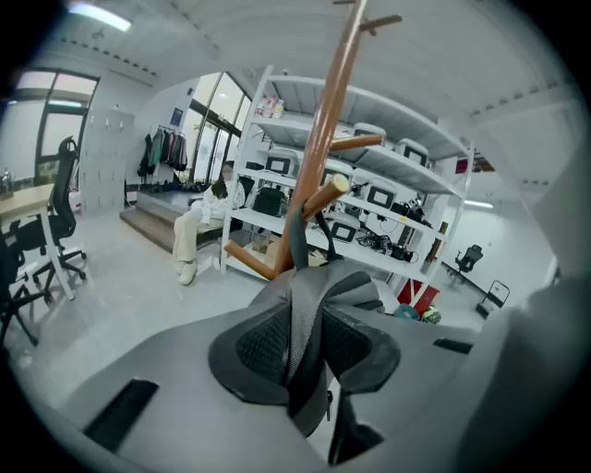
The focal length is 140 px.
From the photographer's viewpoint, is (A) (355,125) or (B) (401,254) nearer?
(A) (355,125)

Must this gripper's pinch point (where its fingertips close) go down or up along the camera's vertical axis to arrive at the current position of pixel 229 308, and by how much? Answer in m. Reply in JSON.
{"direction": "down", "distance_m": 0.525}

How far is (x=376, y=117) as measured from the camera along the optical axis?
945 mm

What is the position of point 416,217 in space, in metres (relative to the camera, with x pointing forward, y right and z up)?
(1.035, 1.059, 0.159)

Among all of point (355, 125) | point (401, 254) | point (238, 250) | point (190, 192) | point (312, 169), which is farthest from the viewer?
point (190, 192)

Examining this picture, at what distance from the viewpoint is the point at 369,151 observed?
0.883 m

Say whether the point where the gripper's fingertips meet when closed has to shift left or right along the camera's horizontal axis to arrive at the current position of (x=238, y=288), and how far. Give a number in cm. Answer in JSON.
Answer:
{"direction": "left", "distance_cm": 56.0}

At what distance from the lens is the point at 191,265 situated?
1.013m

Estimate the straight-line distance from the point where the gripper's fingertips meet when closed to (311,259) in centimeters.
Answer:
102.4

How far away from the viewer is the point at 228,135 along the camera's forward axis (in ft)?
14.799

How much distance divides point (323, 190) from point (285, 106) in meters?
1.760

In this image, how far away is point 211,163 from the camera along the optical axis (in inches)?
168.18

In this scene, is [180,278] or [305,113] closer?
[180,278]

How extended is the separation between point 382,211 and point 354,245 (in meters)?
0.450

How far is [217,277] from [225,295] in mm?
240

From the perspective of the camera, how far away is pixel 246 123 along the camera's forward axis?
2.874 feet

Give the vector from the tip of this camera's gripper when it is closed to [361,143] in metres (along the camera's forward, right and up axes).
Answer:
(0.055, 0.080, 0.182)

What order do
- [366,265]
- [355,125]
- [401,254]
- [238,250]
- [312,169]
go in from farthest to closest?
[366,265] > [401,254] > [355,125] > [238,250] > [312,169]

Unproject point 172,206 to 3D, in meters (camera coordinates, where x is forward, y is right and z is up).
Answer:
(2.003, -2.304, 0.524)

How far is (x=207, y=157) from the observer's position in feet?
13.177

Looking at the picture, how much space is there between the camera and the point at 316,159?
0.157 meters

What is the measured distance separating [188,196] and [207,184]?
6.205 ft

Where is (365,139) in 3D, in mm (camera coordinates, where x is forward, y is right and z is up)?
(163, 94, 136)

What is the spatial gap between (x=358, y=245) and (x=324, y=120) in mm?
1282

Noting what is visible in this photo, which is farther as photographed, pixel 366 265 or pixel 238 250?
pixel 366 265

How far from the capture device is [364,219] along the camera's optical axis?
5.455 metres

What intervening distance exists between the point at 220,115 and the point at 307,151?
6123 millimetres
